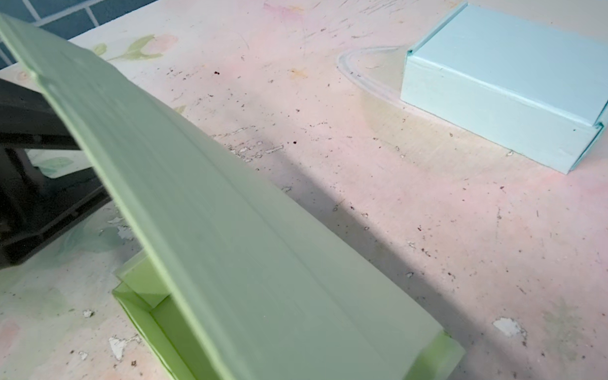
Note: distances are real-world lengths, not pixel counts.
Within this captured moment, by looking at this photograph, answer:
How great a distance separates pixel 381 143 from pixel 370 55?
12.9cm

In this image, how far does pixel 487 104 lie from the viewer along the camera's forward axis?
263mm

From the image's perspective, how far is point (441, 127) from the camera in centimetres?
29.3

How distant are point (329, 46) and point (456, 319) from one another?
30.8 centimetres

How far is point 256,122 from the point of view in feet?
1.066

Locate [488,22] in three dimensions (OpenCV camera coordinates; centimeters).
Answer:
(16.8, -14.1, 30.6)

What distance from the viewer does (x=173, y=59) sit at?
41.2 cm

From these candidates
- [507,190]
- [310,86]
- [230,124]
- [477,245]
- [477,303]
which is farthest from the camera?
[310,86]

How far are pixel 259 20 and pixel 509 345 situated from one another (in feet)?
1.403

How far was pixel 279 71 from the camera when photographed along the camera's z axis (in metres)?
0.373

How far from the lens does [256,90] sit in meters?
0.356

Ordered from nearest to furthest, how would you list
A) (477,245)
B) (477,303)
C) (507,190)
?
(477,303), (477,245), (507,190)

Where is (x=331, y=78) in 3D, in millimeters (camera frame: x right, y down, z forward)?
(30, -107, 354)

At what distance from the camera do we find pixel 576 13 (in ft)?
1.243

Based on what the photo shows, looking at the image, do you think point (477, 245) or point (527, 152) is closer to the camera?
point (477, 245)

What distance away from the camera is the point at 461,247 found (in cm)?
22.2

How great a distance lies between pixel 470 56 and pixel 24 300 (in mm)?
380

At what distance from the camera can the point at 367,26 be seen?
408mm

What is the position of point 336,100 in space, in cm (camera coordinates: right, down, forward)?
(3.3, -8.0, 33.1)

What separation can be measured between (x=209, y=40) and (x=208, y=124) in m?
0.153

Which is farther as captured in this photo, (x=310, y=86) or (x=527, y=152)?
(x=310, y=86)

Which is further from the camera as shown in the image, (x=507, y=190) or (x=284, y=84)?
(x=284, y=84)

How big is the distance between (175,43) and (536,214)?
42.6 cm
